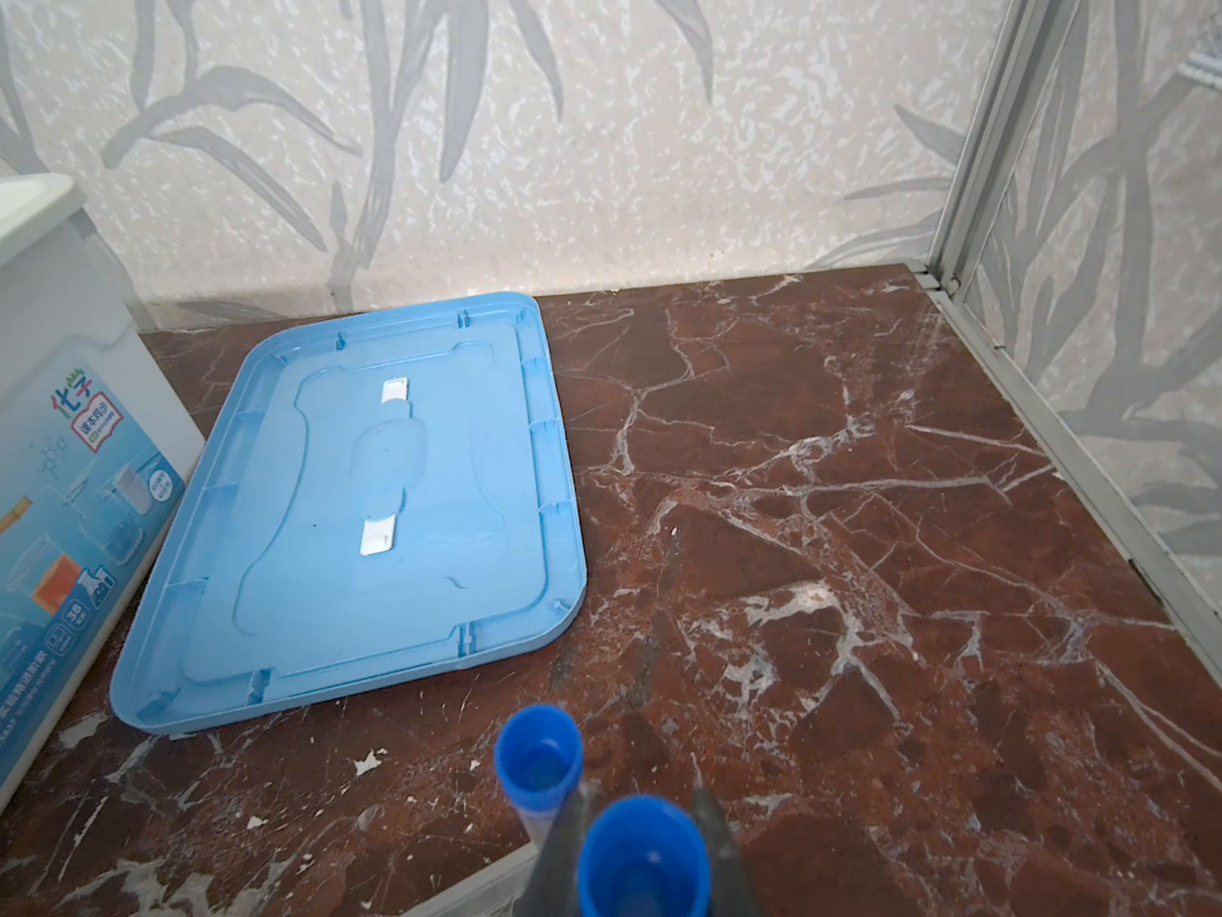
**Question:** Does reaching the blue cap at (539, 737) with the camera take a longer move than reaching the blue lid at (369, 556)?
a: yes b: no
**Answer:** b

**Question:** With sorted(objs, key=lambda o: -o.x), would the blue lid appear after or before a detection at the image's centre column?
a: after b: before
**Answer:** a

